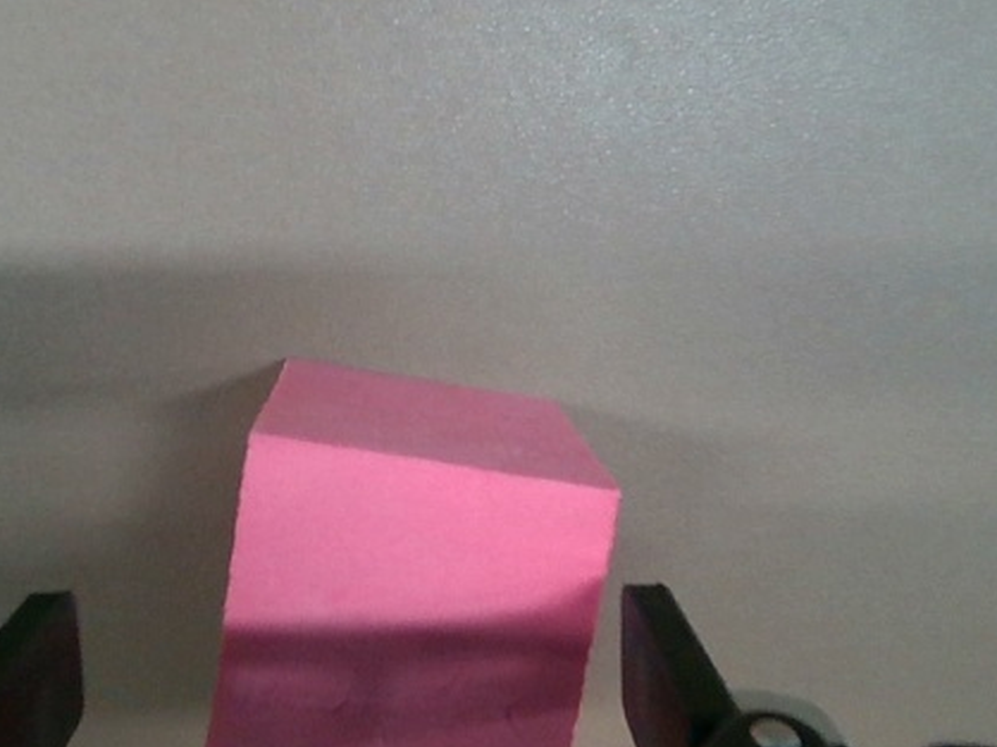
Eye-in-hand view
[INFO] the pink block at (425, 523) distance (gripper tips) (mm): 36
